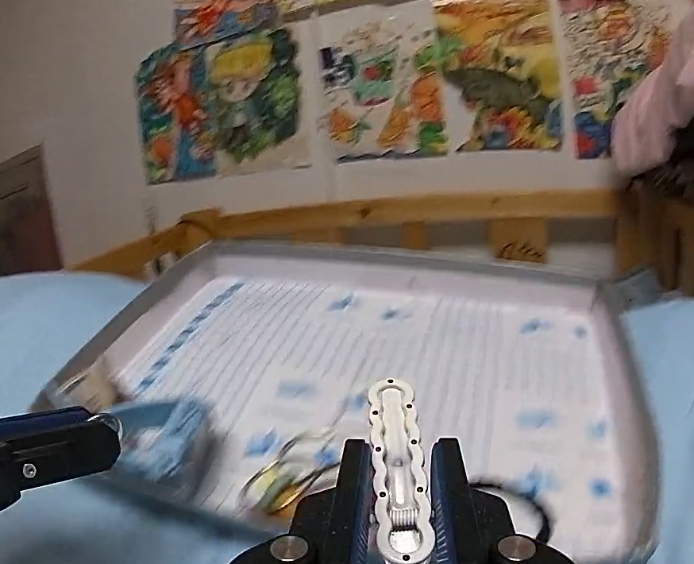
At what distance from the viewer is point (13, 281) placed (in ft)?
1.50

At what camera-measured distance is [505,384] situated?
0.936ft

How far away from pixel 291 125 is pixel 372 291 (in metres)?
0.83

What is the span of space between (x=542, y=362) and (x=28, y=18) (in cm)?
186.8

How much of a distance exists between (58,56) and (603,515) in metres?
1.74

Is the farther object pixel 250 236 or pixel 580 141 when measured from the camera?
pixel 250 236

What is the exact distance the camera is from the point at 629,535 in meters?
0.17

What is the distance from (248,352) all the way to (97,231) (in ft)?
4.25

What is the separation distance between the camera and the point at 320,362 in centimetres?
32.2

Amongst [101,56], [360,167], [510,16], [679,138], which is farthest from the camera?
[101,56]

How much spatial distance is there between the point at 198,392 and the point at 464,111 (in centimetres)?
89.1

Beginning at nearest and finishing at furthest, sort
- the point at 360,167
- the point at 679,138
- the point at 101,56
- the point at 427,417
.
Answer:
the point at 427,417 < the point at 679,138 < the point at 360,167 < the point at 101,56

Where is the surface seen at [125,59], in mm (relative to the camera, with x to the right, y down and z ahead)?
(-643, -643, 1197)

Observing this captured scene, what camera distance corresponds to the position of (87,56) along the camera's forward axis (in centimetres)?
122.8

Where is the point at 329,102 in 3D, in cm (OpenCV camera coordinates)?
(-4.5, -41.4, 107.5)

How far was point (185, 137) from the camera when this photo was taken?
47.57 inches

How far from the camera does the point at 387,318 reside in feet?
1.20

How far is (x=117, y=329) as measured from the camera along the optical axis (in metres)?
0.34

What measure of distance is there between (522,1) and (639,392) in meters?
0.96

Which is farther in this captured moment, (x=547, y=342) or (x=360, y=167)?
(x=360, y=167)

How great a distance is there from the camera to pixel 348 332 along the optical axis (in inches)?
13.83

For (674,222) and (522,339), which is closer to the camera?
(522,339)

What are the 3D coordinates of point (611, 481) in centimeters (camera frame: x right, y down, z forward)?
(13.5, 10.1, 20.9)
